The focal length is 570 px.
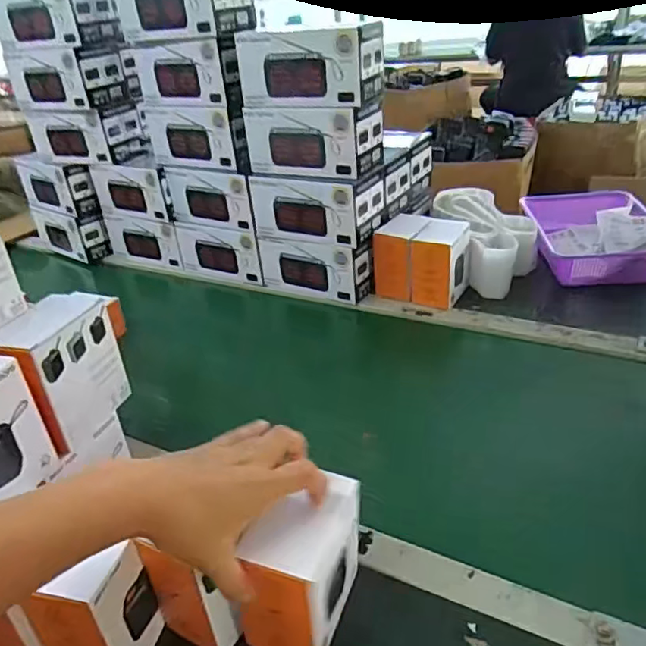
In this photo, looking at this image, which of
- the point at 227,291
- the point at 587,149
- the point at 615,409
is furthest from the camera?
the point at 587,149

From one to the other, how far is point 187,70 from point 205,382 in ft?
1.93

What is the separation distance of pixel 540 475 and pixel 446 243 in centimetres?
40.4

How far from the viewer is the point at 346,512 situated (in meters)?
0.44

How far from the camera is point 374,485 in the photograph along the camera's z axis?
997 mm

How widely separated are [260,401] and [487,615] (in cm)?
70.9

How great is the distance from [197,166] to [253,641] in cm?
74.5

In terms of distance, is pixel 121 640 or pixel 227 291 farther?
pixel 227 291

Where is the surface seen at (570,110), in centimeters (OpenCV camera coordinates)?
(94.2, -80.9, 215.3)

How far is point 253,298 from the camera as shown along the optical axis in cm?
105.0

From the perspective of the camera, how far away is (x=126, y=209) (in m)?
1.08

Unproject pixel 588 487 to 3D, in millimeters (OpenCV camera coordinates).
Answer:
(403, 250, 857)

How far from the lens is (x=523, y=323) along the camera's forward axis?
819 mm

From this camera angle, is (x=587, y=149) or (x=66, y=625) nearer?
(x=66, y=625)

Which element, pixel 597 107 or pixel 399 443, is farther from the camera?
pixel 597 107

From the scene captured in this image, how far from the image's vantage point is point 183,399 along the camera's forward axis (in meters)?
1.18

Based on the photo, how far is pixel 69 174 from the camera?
1073mm

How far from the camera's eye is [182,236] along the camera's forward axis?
3.439 ft

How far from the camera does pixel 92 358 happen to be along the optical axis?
0.52m

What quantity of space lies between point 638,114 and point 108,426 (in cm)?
221.7

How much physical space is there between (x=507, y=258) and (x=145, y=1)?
672 millimetres

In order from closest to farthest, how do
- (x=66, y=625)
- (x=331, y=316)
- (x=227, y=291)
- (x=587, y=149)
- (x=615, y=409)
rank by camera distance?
(x=66, y=625) < (x=615, y=409) < (x=331, y=316) < (x=227, y=291) < (x=587, y=149)

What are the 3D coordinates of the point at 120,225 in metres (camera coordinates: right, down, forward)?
(-0.395, -0.191, 1.106)
